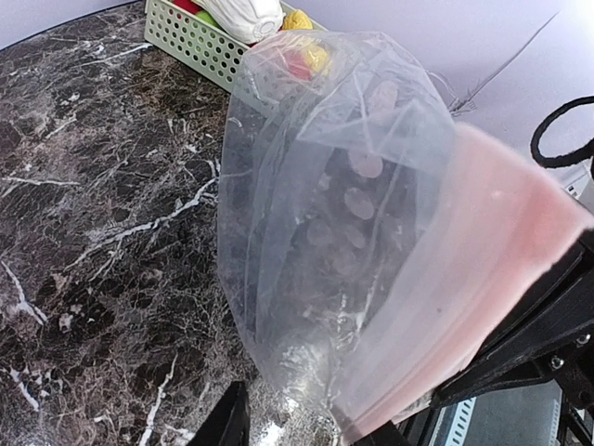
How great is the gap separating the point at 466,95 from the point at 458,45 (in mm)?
105

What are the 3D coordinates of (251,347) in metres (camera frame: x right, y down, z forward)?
(-0.034, 0.111, 0.273)

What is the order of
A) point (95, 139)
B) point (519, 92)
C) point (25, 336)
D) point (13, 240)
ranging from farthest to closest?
point (519, 92)
point (95, 139)
point (13, 240)
point (25, 336)

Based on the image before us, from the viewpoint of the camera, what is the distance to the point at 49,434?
0.159 meters

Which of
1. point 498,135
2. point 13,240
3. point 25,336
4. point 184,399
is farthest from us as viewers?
point 498,135

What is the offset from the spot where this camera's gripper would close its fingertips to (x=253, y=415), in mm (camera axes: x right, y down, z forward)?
(-33, 112, 149)

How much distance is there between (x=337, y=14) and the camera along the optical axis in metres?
0.574

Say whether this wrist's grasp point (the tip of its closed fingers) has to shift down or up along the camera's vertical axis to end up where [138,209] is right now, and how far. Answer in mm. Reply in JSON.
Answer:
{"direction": "up", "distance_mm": 68}

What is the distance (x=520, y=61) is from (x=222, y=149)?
0.567 meters

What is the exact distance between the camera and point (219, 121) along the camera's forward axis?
377 mm

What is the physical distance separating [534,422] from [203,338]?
2.025ft

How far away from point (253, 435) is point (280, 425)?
27 mm

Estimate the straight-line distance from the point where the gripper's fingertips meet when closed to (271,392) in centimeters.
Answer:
19.3

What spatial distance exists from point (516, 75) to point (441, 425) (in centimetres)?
65.6

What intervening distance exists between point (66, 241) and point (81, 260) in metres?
0.024

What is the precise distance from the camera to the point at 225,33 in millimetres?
334

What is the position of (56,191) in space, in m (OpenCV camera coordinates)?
(-0.223, -0.031, 0.248)

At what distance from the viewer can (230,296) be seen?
28.3 cm

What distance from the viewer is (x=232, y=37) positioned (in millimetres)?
336

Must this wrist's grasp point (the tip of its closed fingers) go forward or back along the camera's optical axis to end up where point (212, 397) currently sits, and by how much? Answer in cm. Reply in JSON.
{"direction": "forward", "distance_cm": 14.2}

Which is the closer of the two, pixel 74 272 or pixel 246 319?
pixel 74 272

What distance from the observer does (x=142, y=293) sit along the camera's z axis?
0.250 meters

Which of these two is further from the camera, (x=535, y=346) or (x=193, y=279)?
(x=193, y=279)

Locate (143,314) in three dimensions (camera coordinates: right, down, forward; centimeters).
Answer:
(-12.3, 7.6, 24.2)

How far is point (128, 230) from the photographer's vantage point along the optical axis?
0.879 feet

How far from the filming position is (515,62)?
445mm

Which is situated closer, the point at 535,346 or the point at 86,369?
the point at 535,346
